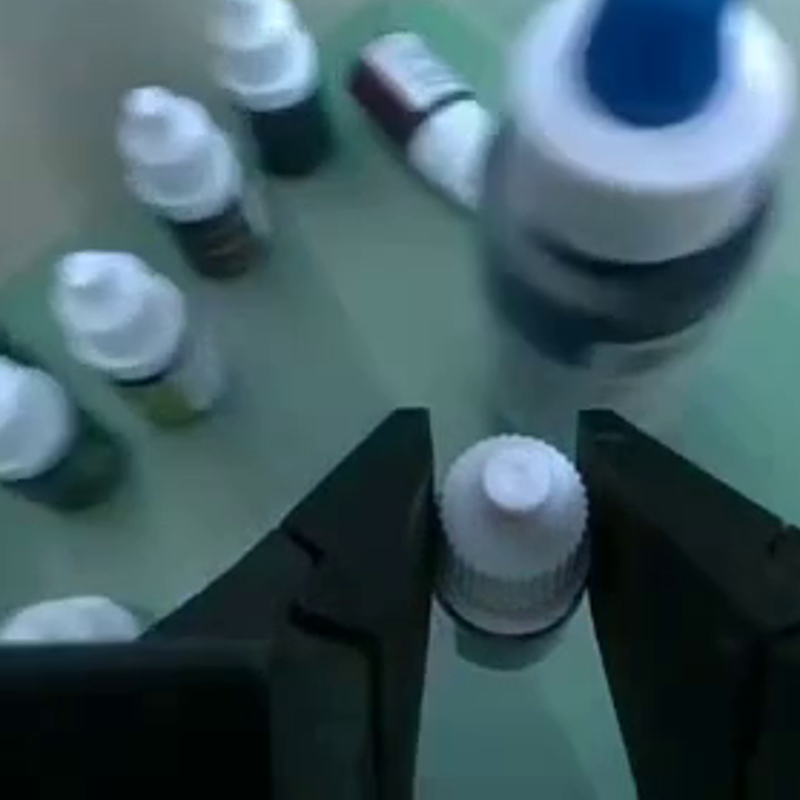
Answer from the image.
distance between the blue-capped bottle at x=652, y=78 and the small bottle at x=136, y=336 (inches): 3.8
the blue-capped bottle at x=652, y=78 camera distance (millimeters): 85
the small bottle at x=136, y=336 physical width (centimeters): 1.7
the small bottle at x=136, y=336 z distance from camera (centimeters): 14.9
